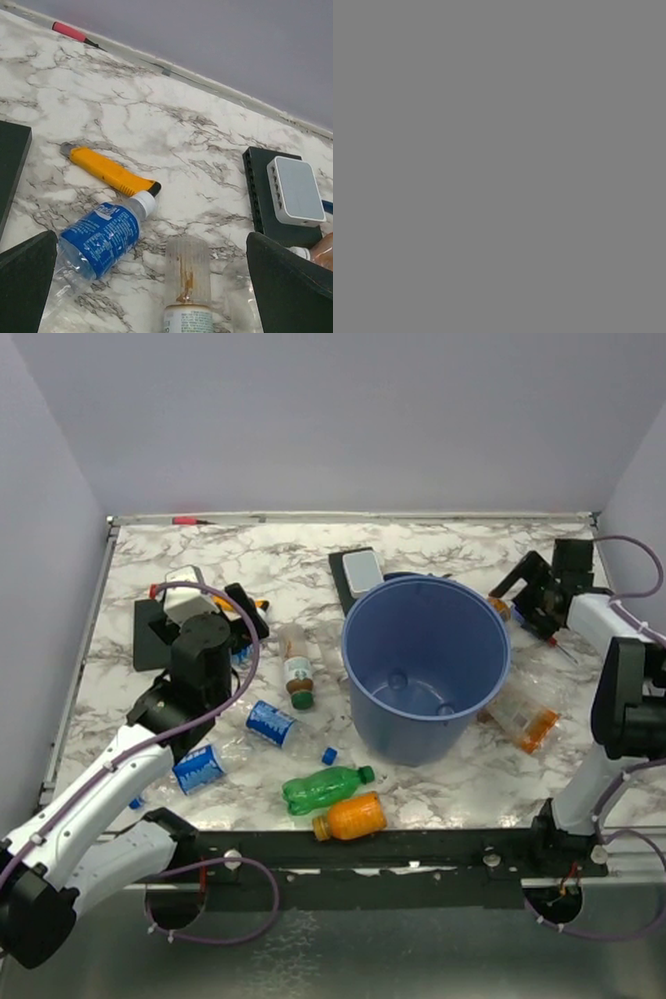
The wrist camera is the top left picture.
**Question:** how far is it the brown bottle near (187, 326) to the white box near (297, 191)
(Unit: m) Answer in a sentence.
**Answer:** The distance from the brown bottle near (187, 326) to the white box near (297, 191) is 0.263 metres.

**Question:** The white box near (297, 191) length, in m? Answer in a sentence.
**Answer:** Lengthwise, the white box near (297, 191) comes in at around 0.106 metres.

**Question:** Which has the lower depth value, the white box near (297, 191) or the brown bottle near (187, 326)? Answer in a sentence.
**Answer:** Depth-wise, of the white box near (297, 191) and the brown bottle near (187, 326), the nearer is the brown bottle.

